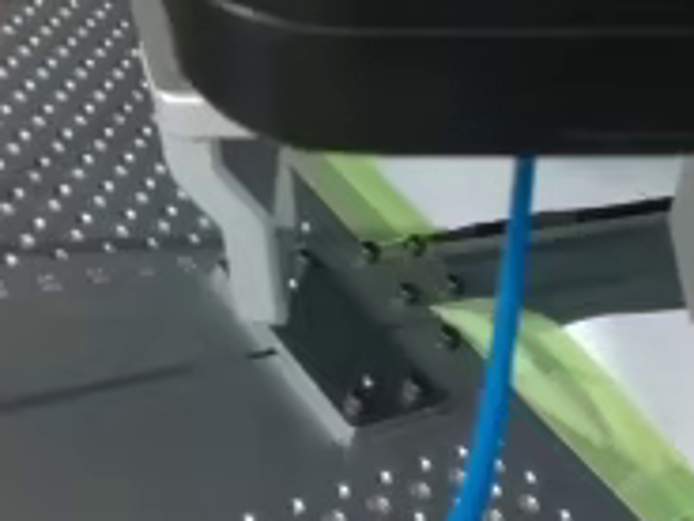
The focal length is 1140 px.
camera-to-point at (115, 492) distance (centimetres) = 36
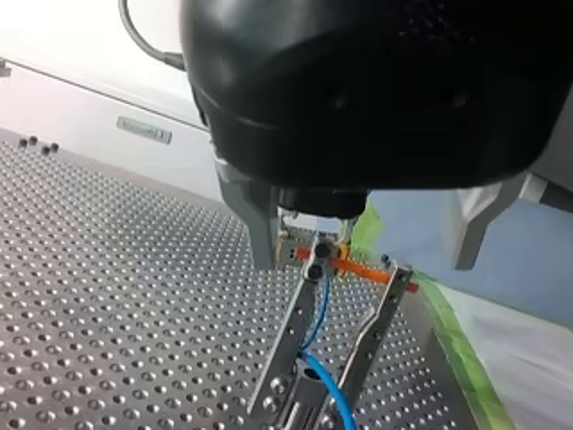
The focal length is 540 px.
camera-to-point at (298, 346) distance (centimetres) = 17
